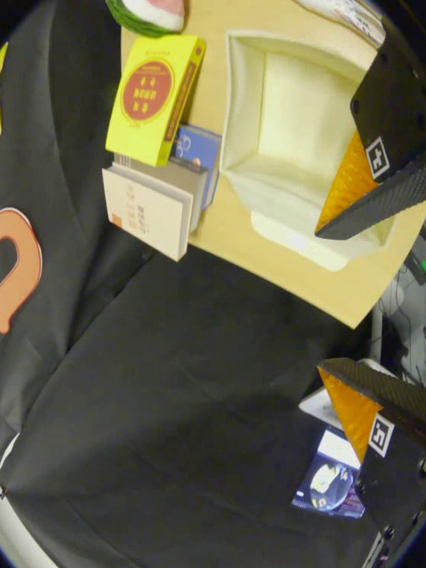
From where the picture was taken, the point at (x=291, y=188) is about 29.8 centimetres away.
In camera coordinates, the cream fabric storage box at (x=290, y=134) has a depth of 34.1 centimetres.
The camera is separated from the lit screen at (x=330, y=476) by 51.0 centimetres.
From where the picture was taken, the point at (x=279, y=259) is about 54.2 centimetres away.
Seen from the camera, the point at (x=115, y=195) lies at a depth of 54.4 centimetres.
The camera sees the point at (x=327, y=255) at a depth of 44.1 centimetres.
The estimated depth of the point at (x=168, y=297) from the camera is 91.5 centimetres.
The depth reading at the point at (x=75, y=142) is 45.8 centimetres.
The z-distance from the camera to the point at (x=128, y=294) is 88.5 centimetres.
